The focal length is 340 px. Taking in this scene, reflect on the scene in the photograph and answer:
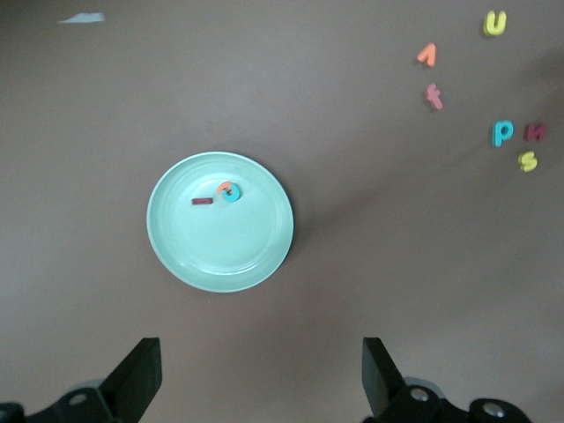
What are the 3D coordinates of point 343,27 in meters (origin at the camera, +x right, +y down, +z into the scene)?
(0.074, -0.238, 0.431)

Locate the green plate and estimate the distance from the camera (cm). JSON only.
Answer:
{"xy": [219, 251], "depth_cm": 49.1}

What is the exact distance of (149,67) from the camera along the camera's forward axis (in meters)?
0.438

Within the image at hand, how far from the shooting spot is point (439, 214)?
19.30 inches

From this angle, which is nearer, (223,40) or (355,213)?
(223,40)

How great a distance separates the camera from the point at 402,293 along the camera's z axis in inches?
20.38

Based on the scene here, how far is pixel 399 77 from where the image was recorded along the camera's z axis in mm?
446

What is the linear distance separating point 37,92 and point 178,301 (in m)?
0.341

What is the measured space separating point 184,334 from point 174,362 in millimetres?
54

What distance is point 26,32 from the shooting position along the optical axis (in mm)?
426

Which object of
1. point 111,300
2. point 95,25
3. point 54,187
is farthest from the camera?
point 111,300

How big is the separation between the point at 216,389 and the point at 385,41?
57.3 cm

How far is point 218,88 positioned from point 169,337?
37.8 centimetres

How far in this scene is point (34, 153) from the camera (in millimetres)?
461

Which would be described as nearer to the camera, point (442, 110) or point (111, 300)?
point (442, 110)

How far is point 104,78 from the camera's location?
0.440 m

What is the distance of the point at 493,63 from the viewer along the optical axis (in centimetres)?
44.4

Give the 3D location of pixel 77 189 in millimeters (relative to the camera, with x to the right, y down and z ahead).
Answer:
(-289, -36, 473)
